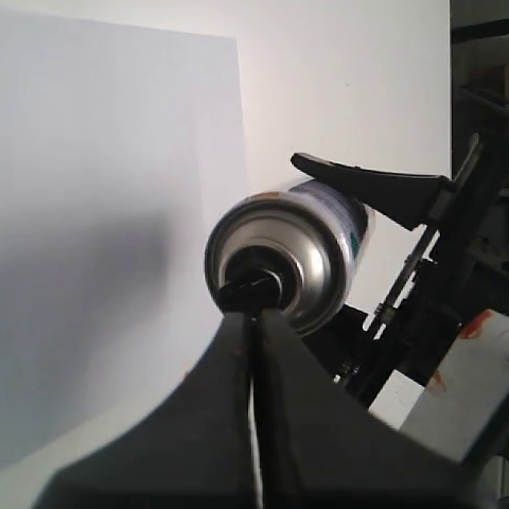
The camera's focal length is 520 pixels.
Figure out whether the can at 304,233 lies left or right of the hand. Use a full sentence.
With respect to the fingers, the can at 304,233 is located on the right.
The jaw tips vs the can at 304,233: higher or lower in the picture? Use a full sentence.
In the picture, the jaw tips appear lower than the can at 304,233.
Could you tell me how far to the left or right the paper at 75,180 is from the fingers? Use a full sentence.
The left/right gap between the gripper fingers and the paper at 75,180 measures 9.8cm to the left.
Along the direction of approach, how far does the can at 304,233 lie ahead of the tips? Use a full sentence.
Ignoring sideways offset, the can at 304,233 is ahead of the fingertips along the gripper's pointing direction by 5.7cm.
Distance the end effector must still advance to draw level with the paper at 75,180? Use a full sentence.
The along-axis distance from the fingertips to the paper at 75,180 works out to 18.2cm.
